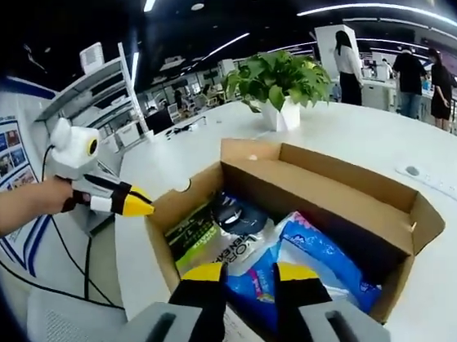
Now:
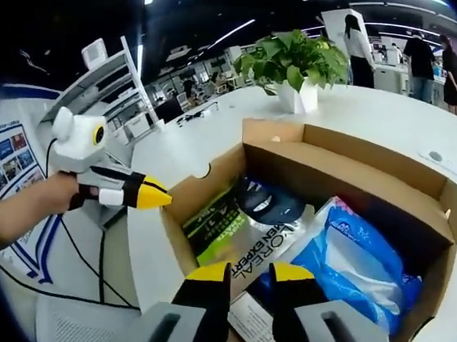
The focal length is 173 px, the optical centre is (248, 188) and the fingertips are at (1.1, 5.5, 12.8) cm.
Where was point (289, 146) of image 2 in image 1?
[263, 165]
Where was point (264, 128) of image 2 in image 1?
[241, 147]
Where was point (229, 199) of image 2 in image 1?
[206, 212]
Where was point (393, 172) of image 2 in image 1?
[364, 189]
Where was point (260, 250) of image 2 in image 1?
[227, 257]
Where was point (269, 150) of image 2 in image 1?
[242, 169]
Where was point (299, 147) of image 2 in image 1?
[273, 165]
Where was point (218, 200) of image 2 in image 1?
[198, 212]
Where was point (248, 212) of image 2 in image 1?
[220, 224]
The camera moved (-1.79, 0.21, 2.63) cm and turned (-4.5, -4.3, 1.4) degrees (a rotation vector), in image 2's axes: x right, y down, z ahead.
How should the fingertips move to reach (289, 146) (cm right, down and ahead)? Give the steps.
In image 1: (263, 165)
Lens distortion: too large to triangulate
Depth by eye ≈ 26.7 cm
Right of the camera ≈ 6.6 cm
Down from the camera ≈ -6.7 cm
Offset = (right, down, depth) - fingertips = (6.6, -6.7, 26.7) - (1.1, 5.5, 12.8) = (5.5, -12.2, 13.9) cm
Between the fingers? no
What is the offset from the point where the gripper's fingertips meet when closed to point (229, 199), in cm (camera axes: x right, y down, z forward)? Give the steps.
In image 1: (206, 212)
Lens distortion: small
Corrected for the turn = (206, 212) rotated by (4.5, 4.3, -1.4) degrees = (220, 199)
Shift in x = 220 - 229 = -9 px, too small to triangulate
Depth by eye ≈ 23.5 cm
Right of the camera = (x - centre x) × depth / focal length = (229 - 248) × 23.5 / 173 = -2.6 cm
Down from the camera = (y - centre y) × depth / focal length = (199 - 188) × 23.5 / 173 = 1.5 cm
Offset = (right, down, depth) - fingertips = (-2.6, 1.5, 23.5) - (1.1, 5.5, 12.8) = (-3.7, -4.0, 10.7) cm
Between the fingers? no
